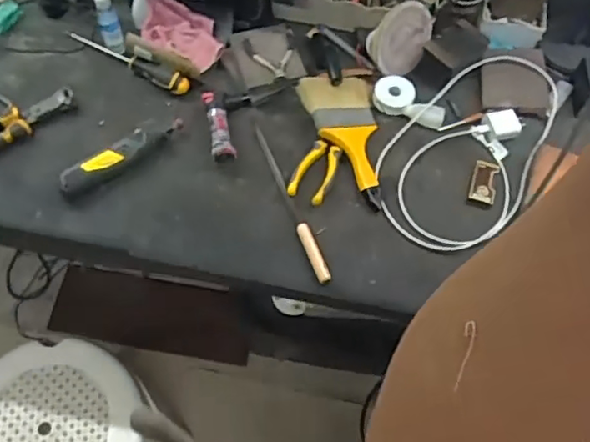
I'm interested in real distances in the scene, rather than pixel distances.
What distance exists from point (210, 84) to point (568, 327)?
2.464ft

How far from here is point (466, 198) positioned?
0.87 meters

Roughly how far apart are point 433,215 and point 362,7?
0.38 m

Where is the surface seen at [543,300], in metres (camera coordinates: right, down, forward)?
(0.118, 0.038, 0.289)

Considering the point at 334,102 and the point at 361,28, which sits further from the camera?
the point at 361,28

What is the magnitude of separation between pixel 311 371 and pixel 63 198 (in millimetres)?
849

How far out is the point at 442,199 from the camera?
2.852ft

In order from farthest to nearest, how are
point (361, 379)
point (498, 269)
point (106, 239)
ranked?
point (361, 379), point (106, 239), point (498, 269)

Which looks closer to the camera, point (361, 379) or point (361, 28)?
point (361, 28)

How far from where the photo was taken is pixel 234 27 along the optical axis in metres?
0.97

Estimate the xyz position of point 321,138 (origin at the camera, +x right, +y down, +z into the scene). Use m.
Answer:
(0.039, -0.124, 0.876)

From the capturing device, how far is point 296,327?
113.4cm

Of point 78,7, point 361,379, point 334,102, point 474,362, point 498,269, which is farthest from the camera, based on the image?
point 361,379

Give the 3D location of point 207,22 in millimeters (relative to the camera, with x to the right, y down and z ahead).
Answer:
(-144, -325, 953)

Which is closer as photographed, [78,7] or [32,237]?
[32,237]

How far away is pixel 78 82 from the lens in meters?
0.93

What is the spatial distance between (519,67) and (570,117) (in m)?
0.11

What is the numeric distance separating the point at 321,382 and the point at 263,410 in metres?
0.16

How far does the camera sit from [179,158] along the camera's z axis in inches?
34.31

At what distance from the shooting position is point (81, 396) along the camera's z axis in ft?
3.30

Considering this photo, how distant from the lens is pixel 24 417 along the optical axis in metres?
0.98

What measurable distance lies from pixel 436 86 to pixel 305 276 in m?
0.38

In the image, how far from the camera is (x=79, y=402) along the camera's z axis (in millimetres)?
1003
